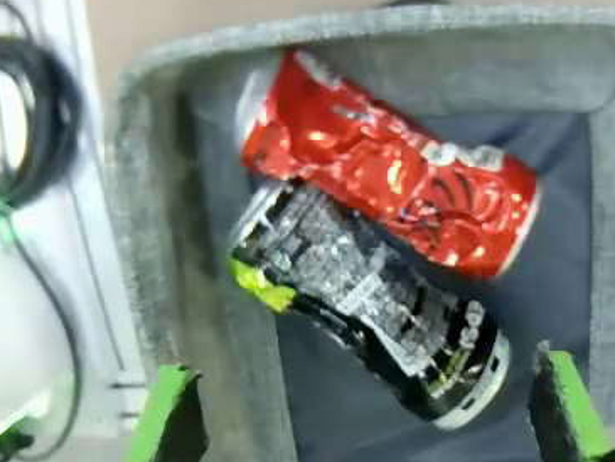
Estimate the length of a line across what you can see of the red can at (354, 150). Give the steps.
Physical span ≈ 11.9 cm
Endpoints: (259, 103), (524, 234)
Span in pixels = √((524 - 259)² + (234 - 103)²) = 296 px
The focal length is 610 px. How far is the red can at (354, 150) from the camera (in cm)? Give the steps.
Distance from the camera = focal length · physical span / span in pixels = 610 · 11.9 / 296 = 24.5 cm
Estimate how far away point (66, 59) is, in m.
0.44
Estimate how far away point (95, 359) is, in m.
0.49
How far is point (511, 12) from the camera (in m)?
0.18
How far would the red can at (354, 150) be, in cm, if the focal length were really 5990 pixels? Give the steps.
Distance from the camera = focal length · physical span / span in pixels = 5990 · 11.9 / 296 = 240.8 cm
